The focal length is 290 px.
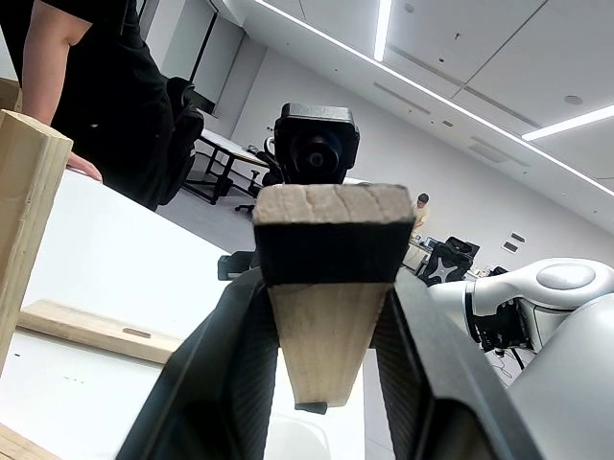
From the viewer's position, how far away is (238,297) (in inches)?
2.82

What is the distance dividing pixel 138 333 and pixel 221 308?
0.338m

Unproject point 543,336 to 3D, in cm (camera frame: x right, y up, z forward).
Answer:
(19.2, -7.4, 24.8)

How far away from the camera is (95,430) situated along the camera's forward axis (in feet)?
0.816

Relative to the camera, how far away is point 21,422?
0.738 feet

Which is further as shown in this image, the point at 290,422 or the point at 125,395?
the point at 290,422

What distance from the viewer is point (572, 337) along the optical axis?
0.655 ft

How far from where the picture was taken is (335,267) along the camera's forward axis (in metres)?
0.065

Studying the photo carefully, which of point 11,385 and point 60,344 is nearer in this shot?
point 11,385

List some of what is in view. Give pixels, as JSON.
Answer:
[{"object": "dark office chair", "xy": [446, 262]}]

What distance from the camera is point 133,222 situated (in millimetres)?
624

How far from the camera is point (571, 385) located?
0.179m

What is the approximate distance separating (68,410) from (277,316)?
296 millimetres

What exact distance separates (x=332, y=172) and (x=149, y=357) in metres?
0.309

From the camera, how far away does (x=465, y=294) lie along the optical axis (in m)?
0.289

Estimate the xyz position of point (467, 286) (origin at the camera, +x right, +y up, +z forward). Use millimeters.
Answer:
(151, -37, 295)

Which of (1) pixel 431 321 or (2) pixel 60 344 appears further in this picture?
(2) pixel 60 344

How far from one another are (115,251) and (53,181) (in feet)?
1.187
